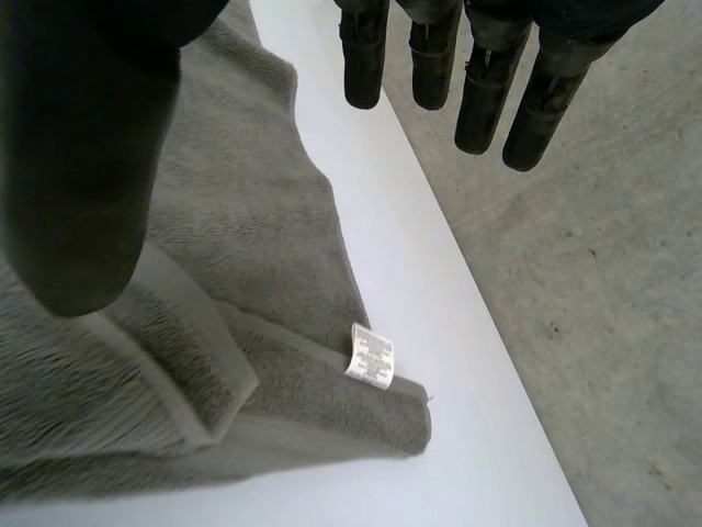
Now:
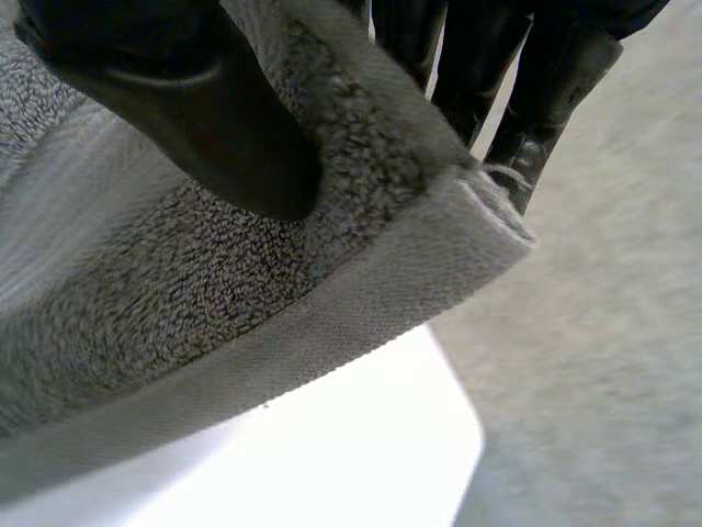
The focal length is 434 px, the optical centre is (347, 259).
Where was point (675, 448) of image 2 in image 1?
out of view
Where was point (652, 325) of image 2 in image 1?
out of view
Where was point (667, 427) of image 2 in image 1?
out of view
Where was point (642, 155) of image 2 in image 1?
out of view
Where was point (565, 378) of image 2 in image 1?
out of view
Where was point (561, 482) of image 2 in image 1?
out of view
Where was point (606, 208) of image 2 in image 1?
out of view
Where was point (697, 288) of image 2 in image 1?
out of view
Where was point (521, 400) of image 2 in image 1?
out of view
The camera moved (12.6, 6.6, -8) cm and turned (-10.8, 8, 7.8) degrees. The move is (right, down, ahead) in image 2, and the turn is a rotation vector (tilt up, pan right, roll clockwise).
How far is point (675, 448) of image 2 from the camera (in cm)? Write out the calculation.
Match in image 1: out of view, so can't triangulate
Depth ≈ 58.9 cm
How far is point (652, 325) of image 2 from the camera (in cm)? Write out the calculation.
Match in image 1: out of view, so can't triangulate
Depth ≈ 57.7 cm
